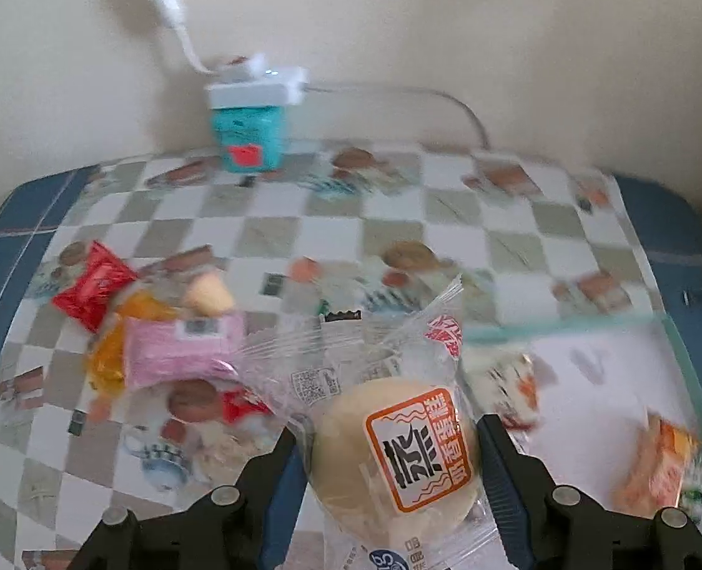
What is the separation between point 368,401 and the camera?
0.322 feet

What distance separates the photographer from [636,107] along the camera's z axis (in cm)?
38.1

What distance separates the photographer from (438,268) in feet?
1.20

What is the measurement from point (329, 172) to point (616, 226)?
369 mm

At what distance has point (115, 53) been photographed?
380 mm

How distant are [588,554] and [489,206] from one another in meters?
0.41

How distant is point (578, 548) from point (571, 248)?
0.40 meters

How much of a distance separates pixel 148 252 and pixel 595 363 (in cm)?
48.0

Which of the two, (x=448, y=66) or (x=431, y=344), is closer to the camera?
(x=431, y=344)

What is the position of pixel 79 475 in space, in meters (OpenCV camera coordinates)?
(-0.254, 0.160, 0.250)

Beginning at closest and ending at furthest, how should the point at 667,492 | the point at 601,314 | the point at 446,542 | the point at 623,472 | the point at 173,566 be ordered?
the point at 173,566 < the point at 446,542 < the point at 667,492 < the point at 623,472 < the point at 601,314

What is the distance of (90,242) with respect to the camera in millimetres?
416

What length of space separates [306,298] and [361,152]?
9.11 inches

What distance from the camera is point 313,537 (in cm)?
23.0

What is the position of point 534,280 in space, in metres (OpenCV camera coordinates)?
(0.182, -0.007, 0.352)

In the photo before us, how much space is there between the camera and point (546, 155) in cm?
47.6

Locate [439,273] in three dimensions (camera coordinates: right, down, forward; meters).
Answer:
(0.084, -0.012, 0.360)

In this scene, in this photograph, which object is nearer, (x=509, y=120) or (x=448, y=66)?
(x=448, y=66)

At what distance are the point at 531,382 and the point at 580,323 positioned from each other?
4.04 inches

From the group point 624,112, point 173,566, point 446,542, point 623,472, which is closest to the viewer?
point 173,566

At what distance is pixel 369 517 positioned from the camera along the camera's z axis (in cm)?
8.8

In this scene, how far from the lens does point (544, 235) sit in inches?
15.29

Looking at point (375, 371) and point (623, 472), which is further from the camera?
point (623, 472)
